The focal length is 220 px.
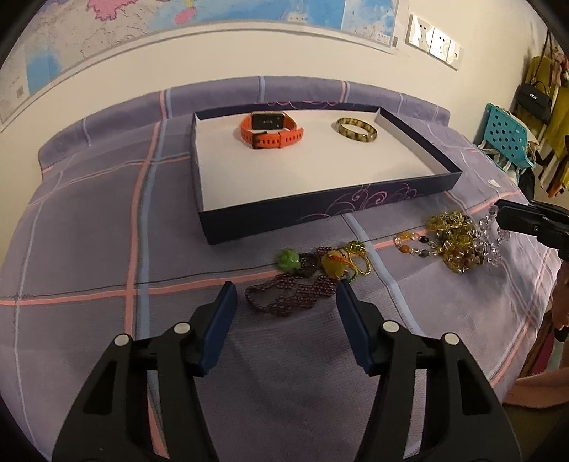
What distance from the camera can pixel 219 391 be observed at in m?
0.09

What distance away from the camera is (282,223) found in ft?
0.50

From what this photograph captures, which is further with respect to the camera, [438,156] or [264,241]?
[438,156]

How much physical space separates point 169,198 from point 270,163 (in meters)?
0.10

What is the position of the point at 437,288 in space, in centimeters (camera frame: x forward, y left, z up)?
(13.5, -11.7, -4.5)

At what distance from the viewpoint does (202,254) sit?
0.14m

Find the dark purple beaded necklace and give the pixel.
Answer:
(285, 299)

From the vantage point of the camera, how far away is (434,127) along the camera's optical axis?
37.5cm

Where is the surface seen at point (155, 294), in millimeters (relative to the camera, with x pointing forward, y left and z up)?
(115, 81, -40)

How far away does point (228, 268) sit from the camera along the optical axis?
0.439 ft

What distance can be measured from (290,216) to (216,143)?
143 millimetres

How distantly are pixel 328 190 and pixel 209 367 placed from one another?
124 mm

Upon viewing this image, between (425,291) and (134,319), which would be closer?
(134,319)

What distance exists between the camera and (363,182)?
20.5 cm

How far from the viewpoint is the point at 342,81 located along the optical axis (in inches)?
13.90

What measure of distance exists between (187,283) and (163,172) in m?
0.13

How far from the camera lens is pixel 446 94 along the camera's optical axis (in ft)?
1.40

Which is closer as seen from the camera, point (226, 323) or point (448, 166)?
point (226, 323)
